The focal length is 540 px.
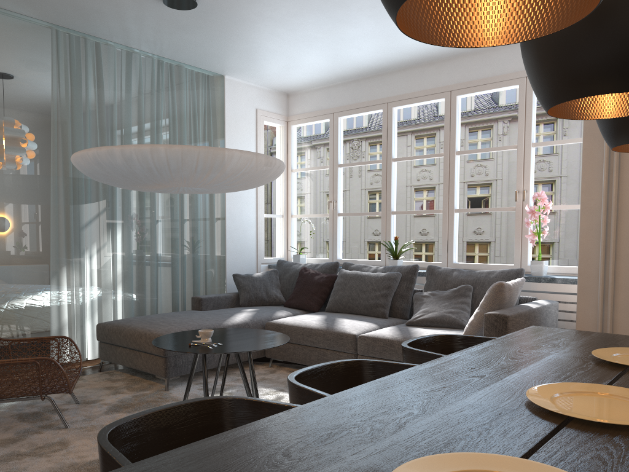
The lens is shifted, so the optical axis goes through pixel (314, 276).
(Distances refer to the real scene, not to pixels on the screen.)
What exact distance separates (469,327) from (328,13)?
2.53 m

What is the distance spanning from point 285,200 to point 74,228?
8.43 ft

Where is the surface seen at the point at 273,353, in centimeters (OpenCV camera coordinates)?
(-35, 64, 454)

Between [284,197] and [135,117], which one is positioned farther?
[284,197]

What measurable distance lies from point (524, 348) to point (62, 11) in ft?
13.2

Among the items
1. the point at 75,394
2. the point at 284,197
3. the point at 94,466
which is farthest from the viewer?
the point at 284,197

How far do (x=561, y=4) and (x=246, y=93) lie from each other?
5356 millimetres

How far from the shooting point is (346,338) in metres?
4.03

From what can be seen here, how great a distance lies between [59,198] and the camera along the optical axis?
173 inches

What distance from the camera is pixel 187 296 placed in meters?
5.40

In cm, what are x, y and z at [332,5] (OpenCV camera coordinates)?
(13, -197, 394)

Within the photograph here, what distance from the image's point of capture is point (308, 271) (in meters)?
5.31

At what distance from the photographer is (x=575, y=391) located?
4.84 ft

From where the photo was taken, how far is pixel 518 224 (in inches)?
184

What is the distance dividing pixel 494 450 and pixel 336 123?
522 centimetres

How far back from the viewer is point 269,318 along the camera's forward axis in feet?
15.4

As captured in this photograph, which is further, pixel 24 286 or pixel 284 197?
pixel 284 197

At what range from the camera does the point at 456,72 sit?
4.99 meters

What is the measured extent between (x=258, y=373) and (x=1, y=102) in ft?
9.25

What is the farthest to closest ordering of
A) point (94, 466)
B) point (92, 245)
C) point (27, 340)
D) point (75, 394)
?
point (92, 245)
point (75, 394)
point (27, 340)
point (94, 466)

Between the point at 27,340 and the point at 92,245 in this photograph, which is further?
the point at 92,245

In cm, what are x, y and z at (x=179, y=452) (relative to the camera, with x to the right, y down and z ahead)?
(-26, 34, 106)

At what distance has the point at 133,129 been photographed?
4863 mm
